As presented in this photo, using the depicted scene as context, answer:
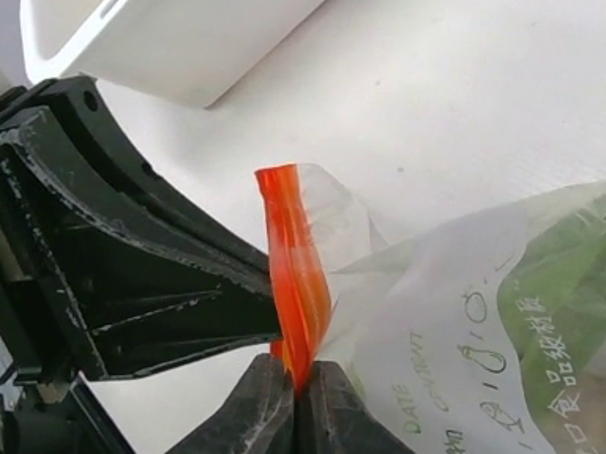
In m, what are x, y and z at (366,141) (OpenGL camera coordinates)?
(0.044, 0.057, -0.469)

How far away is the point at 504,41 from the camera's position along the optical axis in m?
0.42

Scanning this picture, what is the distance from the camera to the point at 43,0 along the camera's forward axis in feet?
1.75

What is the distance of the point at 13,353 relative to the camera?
0.23 m

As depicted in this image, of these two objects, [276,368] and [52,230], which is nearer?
[276,368]

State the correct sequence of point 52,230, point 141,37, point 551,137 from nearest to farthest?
point 52,230
point 551,137
point 141,37

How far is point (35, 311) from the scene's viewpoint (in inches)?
9.37

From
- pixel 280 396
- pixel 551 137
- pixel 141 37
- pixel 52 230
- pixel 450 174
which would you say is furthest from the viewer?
pixel 141 37

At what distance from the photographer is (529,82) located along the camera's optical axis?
0.40 meters

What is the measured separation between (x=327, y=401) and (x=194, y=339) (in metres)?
0.15

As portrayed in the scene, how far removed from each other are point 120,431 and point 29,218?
39.6cm

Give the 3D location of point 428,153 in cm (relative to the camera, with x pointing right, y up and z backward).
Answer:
(7.9, 4.5, -43.3)

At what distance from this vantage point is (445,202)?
415mm

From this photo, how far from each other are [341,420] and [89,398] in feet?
1.82

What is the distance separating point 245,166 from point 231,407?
0.44 metres

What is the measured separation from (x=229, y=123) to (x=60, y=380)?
0.36 meters

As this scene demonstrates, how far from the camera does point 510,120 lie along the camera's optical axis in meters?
0.40

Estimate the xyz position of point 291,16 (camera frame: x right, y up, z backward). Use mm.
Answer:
(-8, 155, -517)

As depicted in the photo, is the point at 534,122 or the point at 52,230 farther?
the point at 534,122

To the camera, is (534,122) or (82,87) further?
(534,122)

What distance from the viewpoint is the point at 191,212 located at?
0.25 meters

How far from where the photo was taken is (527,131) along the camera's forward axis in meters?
0.39

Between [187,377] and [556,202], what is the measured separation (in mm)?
310
